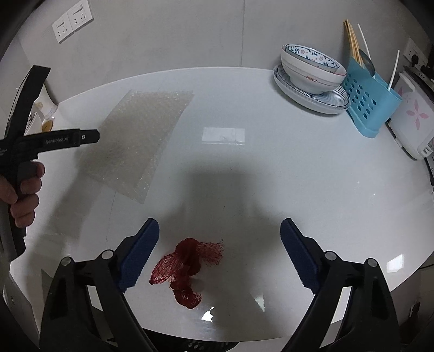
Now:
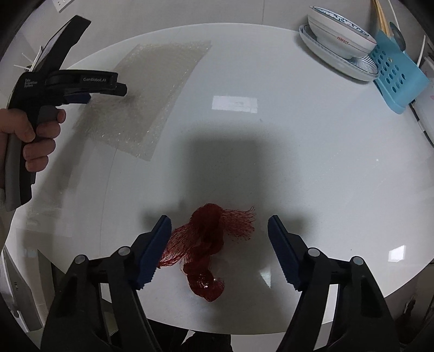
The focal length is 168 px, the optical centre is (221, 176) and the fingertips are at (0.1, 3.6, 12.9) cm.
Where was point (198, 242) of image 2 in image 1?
[181, 266]
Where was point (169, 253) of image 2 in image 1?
[160, 274]
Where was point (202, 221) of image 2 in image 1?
[183, 250]
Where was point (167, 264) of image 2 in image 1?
[158, 282]
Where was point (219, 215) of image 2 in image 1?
[196, 247]
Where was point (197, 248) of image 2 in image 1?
[180, 270]
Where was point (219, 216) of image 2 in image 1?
[195, 247]
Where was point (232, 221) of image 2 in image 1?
[205, 251]
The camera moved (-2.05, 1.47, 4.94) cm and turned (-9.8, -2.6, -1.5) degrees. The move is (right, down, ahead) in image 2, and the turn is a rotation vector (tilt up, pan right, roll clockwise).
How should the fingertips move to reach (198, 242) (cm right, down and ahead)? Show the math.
In image 1: (181, 266)
Lens distortion: too large to triangulate
Estimated depth ≈ 12.9 cm
Right of the camera ≈ -1.8 cm
Down from the camera ≈ 5.4 cm
From the fingertips = (right, down, depth) - fingertips = (-1.8, 5.4, 12.9) - (0.1, 3.6, 12.9) = (-1.9, 1.8, 0.0) cm
Is that point where the fingertips would close? maybe
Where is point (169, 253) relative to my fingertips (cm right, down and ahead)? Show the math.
In image 1: (160, 274)
Lens distortion: too large to triangulate
Estimated depth ≈ 12.3 cm
Right of the camera ≈ -4.2 cm
Down from the camera ≈ 6.3 cm
From the fingertips = (right, down, depth) - fingertips = (-4.2, 6.3, 12.3) - (0.1, 3.6, 12.9) = (-4.3, 2.7, -0.6) cm
Is that point where the fingertips would close? no
